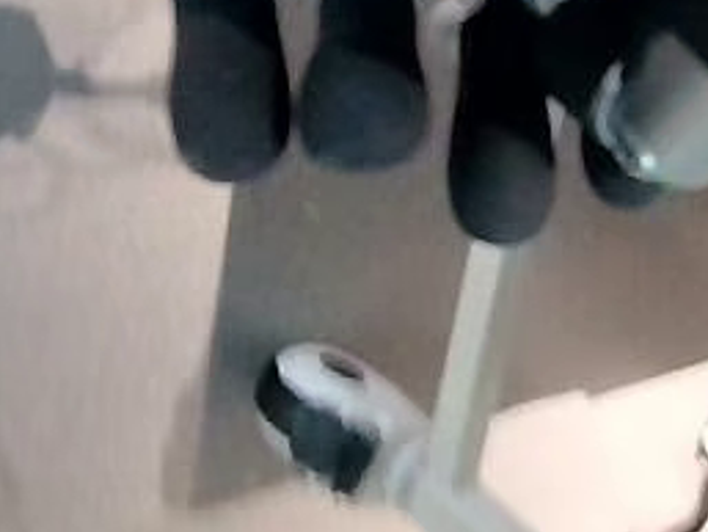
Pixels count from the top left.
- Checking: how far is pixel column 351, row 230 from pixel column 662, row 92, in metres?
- ~0.645 metres
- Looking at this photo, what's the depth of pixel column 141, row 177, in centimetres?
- ~62.4 centimetres
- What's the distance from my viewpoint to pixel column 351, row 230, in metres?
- ~0.737 metres
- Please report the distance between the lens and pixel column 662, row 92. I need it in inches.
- ~3.7 inches
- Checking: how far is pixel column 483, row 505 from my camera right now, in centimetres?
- ~59.5 centimetres
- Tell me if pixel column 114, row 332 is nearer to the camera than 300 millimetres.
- no
